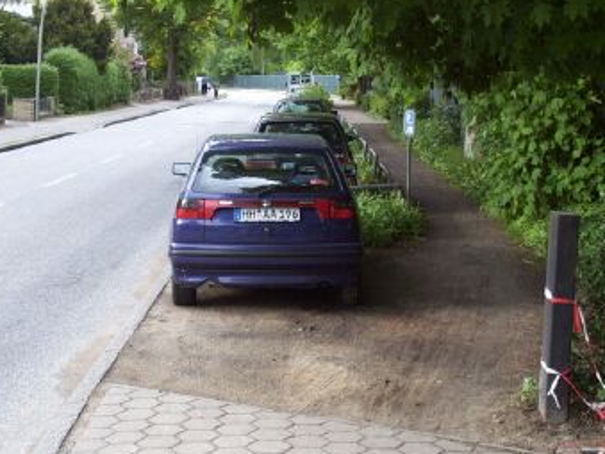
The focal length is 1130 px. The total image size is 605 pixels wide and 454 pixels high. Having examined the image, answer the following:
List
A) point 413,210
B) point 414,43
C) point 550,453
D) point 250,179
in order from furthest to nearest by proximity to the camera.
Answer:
1. point 413,210
2. point 250,179
3. point 414,43
4. point 550,453

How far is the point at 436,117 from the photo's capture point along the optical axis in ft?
95.4

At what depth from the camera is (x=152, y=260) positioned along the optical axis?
12680 millimetres

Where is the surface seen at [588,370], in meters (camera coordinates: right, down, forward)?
(1.68, 0.84, 6.60)

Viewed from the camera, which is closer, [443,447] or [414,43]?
[443,447]

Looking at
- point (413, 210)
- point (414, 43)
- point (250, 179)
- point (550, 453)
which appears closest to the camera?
point (550, 453)

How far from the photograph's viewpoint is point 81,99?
178ft

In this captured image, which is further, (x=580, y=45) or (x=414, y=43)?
(x=414, y=43)

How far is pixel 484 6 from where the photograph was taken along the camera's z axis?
6.15 m

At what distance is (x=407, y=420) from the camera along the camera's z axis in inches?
261

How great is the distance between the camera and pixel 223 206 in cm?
945

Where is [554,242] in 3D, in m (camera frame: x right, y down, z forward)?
(1.44, 0.09, 6.41)

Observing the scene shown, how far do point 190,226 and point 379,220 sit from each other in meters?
4.13

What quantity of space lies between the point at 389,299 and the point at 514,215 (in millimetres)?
4943

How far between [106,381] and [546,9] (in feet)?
12.0

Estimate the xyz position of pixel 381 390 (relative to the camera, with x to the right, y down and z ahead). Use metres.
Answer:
(0.50, 1.04, 7.21)

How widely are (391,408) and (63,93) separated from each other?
47802mm

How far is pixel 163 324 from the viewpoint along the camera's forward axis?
29.9 ft

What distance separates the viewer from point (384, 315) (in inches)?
373

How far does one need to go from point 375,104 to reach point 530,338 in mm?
33246

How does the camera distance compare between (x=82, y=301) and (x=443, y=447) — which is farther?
(x=82, y=301)

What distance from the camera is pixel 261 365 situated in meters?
7.87

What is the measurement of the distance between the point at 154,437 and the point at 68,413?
2.12ft
